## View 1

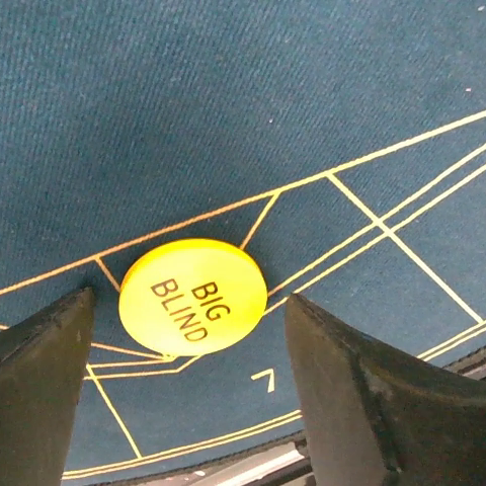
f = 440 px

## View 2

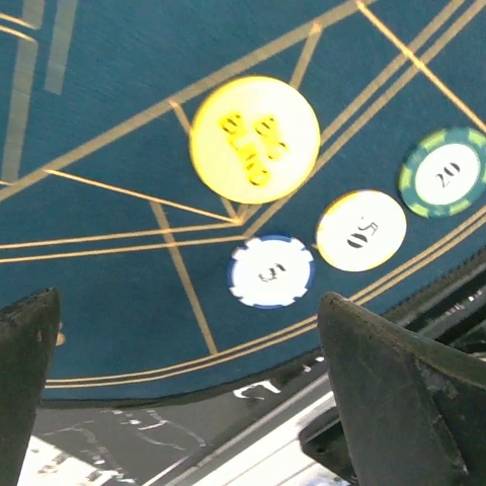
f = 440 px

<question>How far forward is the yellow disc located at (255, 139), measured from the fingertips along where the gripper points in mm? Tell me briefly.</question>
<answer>Roughly 62 millimeters ahead of the tips.</answer>
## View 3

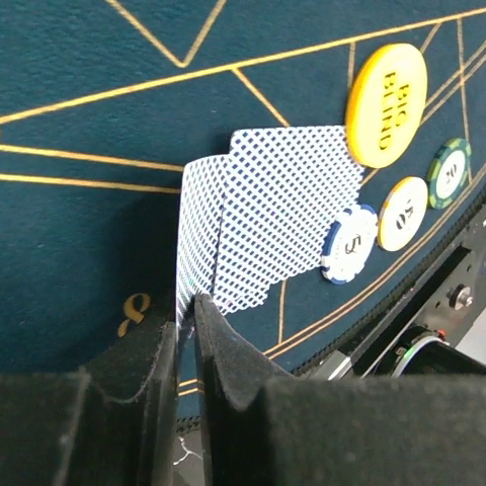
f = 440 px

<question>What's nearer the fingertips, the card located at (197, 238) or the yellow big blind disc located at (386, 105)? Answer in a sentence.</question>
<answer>The card sits closer.</answer>
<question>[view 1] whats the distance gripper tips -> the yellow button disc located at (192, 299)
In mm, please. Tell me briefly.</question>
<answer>4 millimeters away.</answer>
